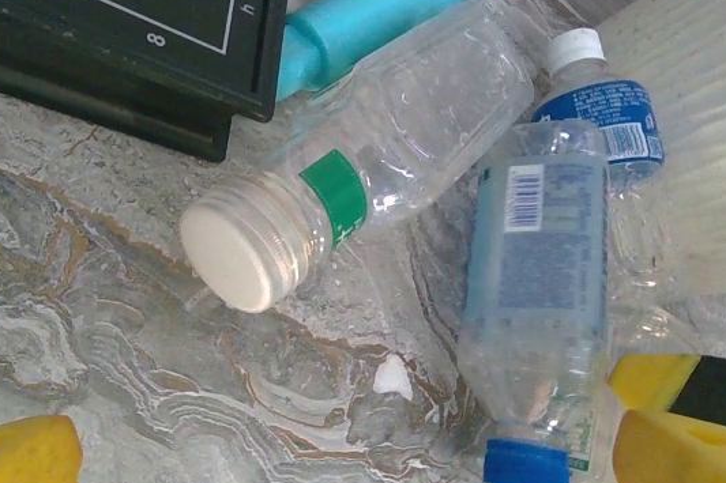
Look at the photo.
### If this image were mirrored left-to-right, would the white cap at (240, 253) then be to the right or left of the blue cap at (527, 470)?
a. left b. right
b

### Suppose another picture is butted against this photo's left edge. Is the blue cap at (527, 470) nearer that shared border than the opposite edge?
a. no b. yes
a

